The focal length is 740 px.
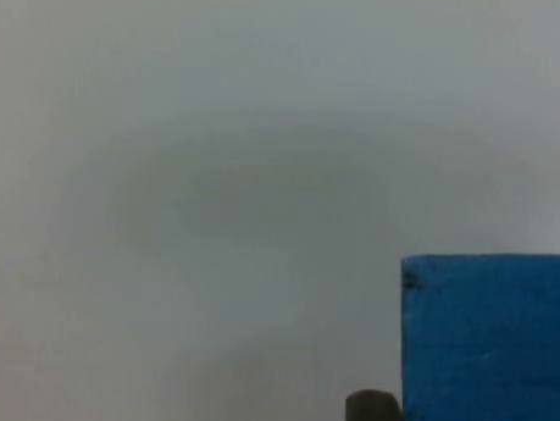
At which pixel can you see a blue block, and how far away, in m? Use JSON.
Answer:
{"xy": [534, 345], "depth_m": 0.098}

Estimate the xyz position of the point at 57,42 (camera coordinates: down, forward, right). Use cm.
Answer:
(-3.5, 15.8, -4.6)

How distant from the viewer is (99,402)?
0.477 ft

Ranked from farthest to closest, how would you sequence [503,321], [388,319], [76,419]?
[388,319] > [76,419] > [503,321]

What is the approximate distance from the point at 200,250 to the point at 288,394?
1.40 inches

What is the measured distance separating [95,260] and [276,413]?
0.159 feet

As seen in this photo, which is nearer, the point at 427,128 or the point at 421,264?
the point at 421,264

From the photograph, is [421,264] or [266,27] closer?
[421,264]

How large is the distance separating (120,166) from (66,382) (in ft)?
0.15

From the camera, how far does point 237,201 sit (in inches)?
6.38

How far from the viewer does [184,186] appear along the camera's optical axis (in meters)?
0.16

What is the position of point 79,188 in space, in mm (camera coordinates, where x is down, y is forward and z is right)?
(-4, 152, -41)

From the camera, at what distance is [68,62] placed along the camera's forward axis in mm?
159

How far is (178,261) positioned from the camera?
0.16 meters

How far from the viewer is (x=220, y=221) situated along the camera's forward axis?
0.16 meters

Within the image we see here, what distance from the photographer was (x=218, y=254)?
158 millimetres

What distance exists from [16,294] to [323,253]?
6.4cm

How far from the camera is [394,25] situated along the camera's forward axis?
18.4 cm
